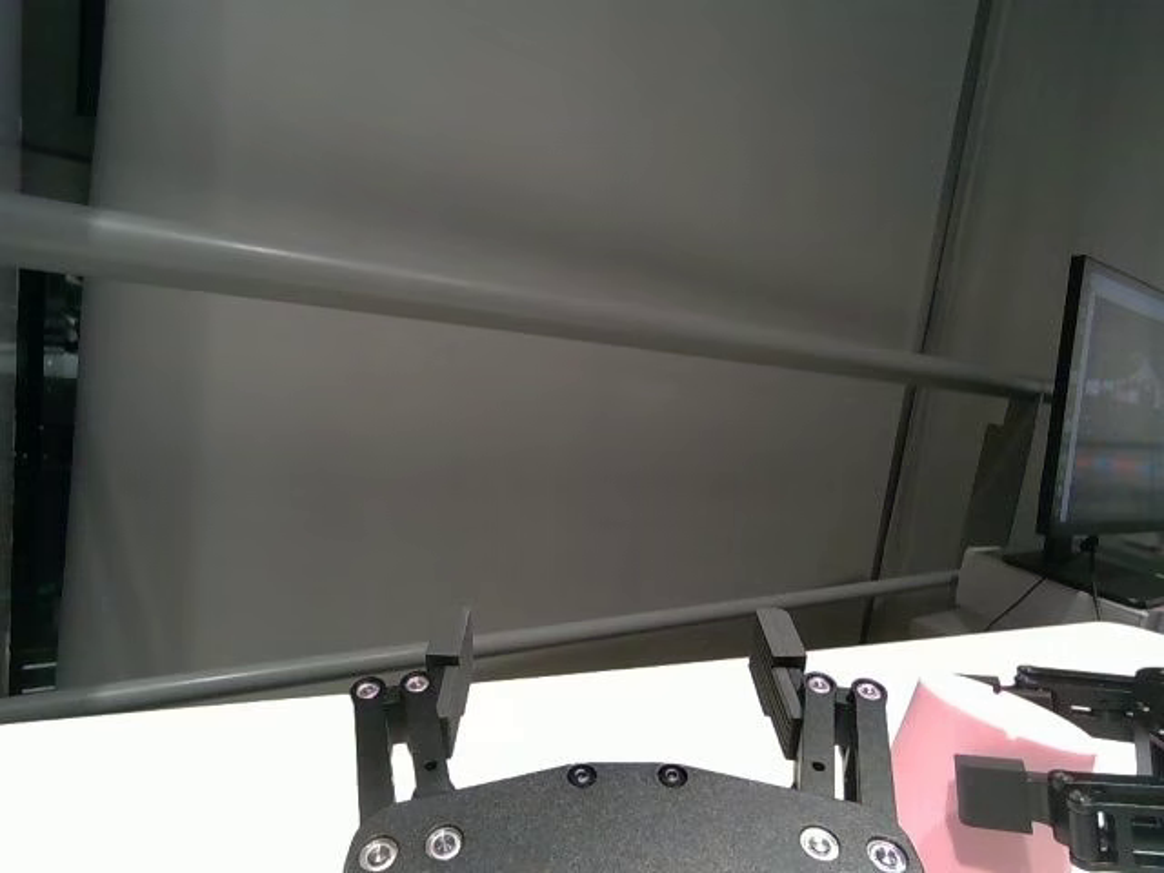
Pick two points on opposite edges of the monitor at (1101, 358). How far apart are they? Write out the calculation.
True span ≈ 37.1 cm
Opposite edges: (1101, 264), (1101, 531)
Span in the image = 531 − 264 = 267 px
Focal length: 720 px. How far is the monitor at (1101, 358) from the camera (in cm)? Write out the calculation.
Distance = focal length × true span / span in the image = 720 × 37.1 / 267 = 100.0 cm
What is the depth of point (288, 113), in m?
0.714
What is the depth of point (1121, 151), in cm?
169.0
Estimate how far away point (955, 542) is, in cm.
158.0
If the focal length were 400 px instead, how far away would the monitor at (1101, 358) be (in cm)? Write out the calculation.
Distance = focal length × true span / span in the image = 400 × 37.1 / 267 = 55.6 cm
